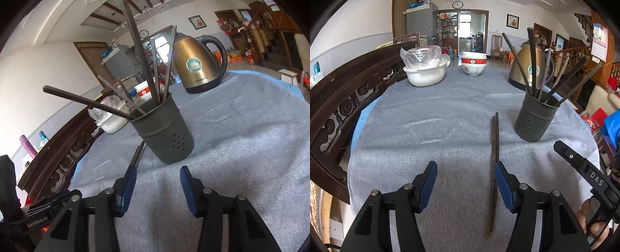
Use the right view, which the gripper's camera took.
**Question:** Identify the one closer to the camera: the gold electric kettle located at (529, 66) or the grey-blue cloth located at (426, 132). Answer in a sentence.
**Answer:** Of the gold electric kettle located at (529, 66) and the grey-blue cloth located at (426, 132), the camera is closer to the grey-blue cloth.

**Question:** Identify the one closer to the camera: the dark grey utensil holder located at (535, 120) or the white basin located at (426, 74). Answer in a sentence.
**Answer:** Of the dark grey utensil holder located at (535, 120) and the white basin located at (426, 74), the camera is closer to the dark grey utensil holder.

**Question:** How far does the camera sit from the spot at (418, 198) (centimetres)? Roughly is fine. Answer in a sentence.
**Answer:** Relative to the camera, the spot at (418, 198) sits at a depth of 7 centimetres.

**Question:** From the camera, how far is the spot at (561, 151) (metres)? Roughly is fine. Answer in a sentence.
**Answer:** The spot at (561, 151) lies at roughly 0.14 metres from the camera.

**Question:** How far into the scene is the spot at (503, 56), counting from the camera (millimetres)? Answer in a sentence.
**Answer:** The spot at (503, 56) is at a depth of 3487 millimetres.

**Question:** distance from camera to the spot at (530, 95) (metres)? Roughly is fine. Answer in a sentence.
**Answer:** The spot at (530, 95) is at a depth of 0.19 metres.

